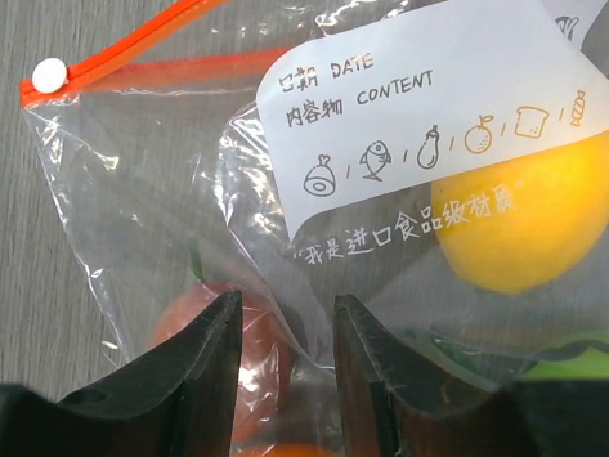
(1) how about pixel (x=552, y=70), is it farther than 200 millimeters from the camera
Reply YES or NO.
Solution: NO
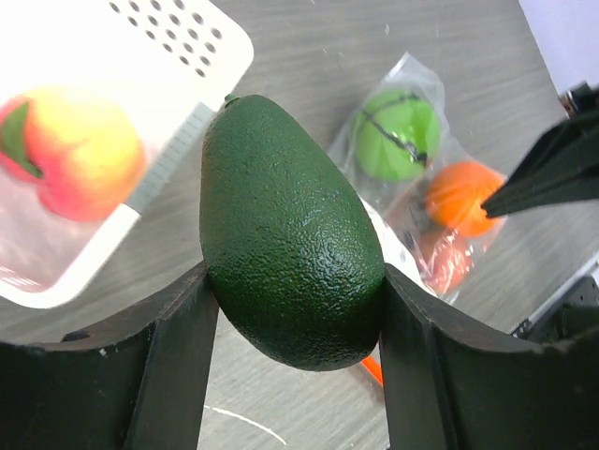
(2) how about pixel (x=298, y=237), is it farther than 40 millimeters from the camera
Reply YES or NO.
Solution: YES
